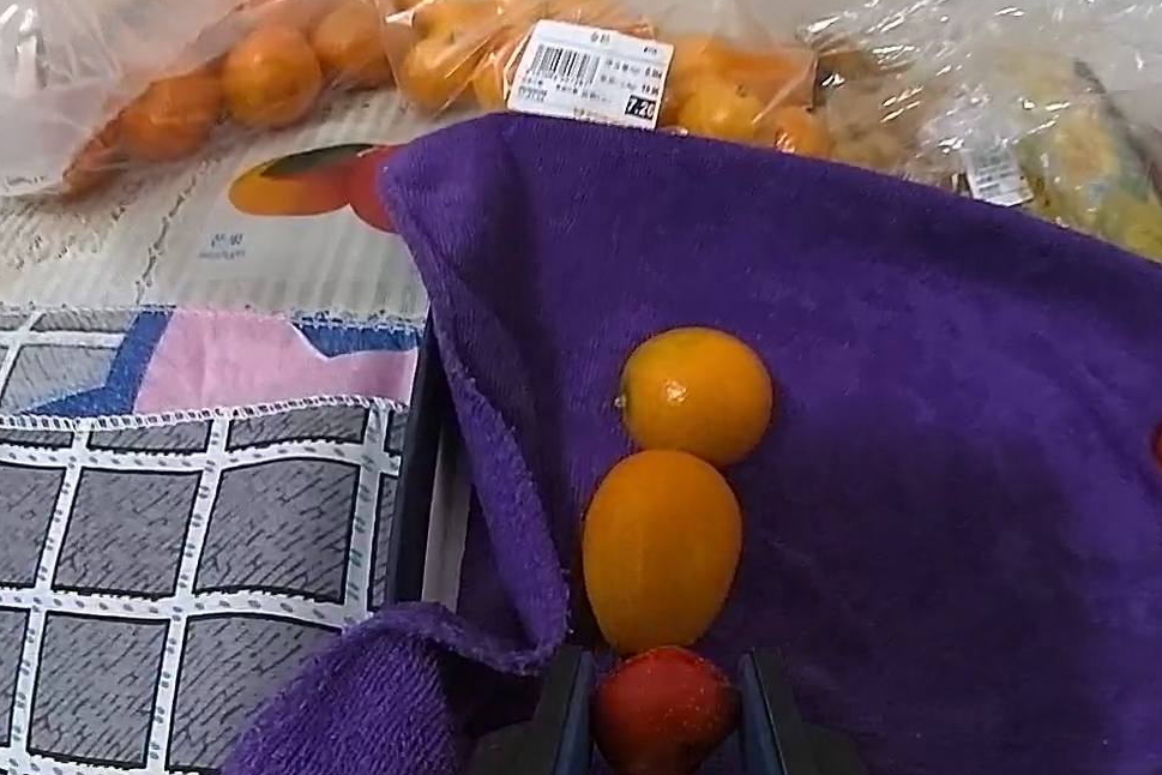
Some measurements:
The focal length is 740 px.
So the gripper opens to 1 centimeter. Is the red fruit seen at 666,707 too wide for it?
yes
Which direction, right or left, gets the red fruit seen at 666,707 over to the purple towel seen at 986,588?
right
Please state how far the oval orange fruit seen at 660,522 has to travel left/right, up/down and forward/back, in directions relative to the camera, to get to the purple towel seen at 986,588. In cm, please. Positive means right and down and forward.
(8, 2, 4)
Direction in the image for moving the red fruit seen at 666,707 to the oval orange fruit seen at 660,522? Answer up or down.
up
